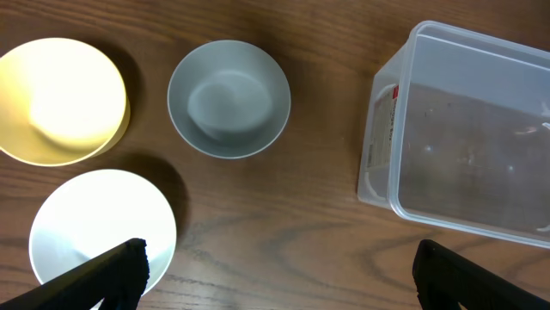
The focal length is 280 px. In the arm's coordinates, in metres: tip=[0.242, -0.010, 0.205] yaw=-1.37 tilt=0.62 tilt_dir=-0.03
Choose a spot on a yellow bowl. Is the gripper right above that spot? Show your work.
Yellow bowl: at (64, 102)
Going straight down, the gripper lands at: (243, 213)
Offset right in the image ≈ -0.192 m
Offset up in the image ≈ 0.115 m
Image right, in the arm's axes = (cos(yaw), sin(yaw)) = (cos(-1.37), sin(-1.37)) = (0.199, -0.980)
Image up, in the arm's axes = (-sin(yaw), cos(yaw)) = (0.980, 0.199)
Move = offset right * image right + offset up * image up = -0.192 * (0.199, -0.980) + 0.115 * (0.980, 0.199) = (0.074, 0.211) m
New position = tip + move = (0.242, -0.010) + (0.074, 0.211) = (0.316, 0.201) m
Length of the move = sqrt(0.074^2 + 0.211^2) = 0.224 m
Lined up (within 0.02 m)? 0.224 >= 0.02, so no
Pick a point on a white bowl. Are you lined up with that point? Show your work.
White bowl: at (107, 207)
Going straight down, the gripper lands at: (243, 213)
Offset right in the image ≈ -0.140 m
Offset up in the image ≈ 0.006 m
Image right, in the arm's axes = (cos(yaw), sin(yaw)) = (cos(-1.37), sin(-1.37)) = (0.199, -0.980)
Image up, in the arm's axes = (-sin(yaw), cos(yaw)) = (0.980, 0.199)
Move = offset right * image right + offset up * image up = -0.140 * (0.199, -0.980) + 0.006 * (0.980, 0.199) = (-0.022, 0.138) m
New position = tip + move = (0.242, -0.010) + (-0.022, 0.138) = (0.220, 0.128) m
Length of the move = sqrt((-0.022)^2 + 0.138^2) = 0.140 m
Lined up (within 0.02 m)? 0.140 >= 0.02, so no
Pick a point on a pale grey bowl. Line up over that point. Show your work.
Pale grey bowl: at (228, 87)
Going straight down, the gripper lands at: (243, 213)
Offset right in the image ≈ -0.021 m
Offset up in the image ≈ 0.142 m
Image right, in the arm's axes = (cos(yaw), sin(yaw)) = (cos(-1.37), sin(-1.37)) = (0.199, -0.980)
Image up, in the arm's axes = (-sin(yaw), cos(yaw)) = (0.980, 0.199)
Move = offset right * image right + offset up * image up = -0.021 * (0.199, -0.980) + 0.142 * (0.980, 0.199) = (0.135, 0.049) m
New position = tip + move = (0.242, -0.010) + (0.135, 0.049) = (0.377, 0.039) m
Length of the move = sqrt(0.135^2 + 0.049^2) = 0.144 m
Lined up already (within 0.02 m)? 0.144 >= 0.02, so no
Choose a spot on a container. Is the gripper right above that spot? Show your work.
Container: at (455, 162)
Going straight down, the gripper lands at: (243, 213)
Offset right in the image ≈ 0.266 m
Offset up in the image ≈ 0.063 m
Image right, in the arm's axes = (cos(yaw), sin(yaw)) = (cos(-1.37), sin(-1.37)) = (0.199, -0.980)
Image up, in the arm's axes = (-sin(yaw), cos(yaw)) = (0.980, 0.199)
Move = offset right * image right + offset up * image up = 0.266 * (0.199, -0.980) + 0.063 * (0.980, 0.199) = (0.115, -0.248) m
New position = tip + move = (0.242, -0.010) + (0.115, -0.248) = (0.357, -0.258) m
Length of the move = sqrt(0.115^2 + (-0.248)^2) = 0.273 m
Lined up (within 0.02 m)? 0.273 >= 0.02, so no
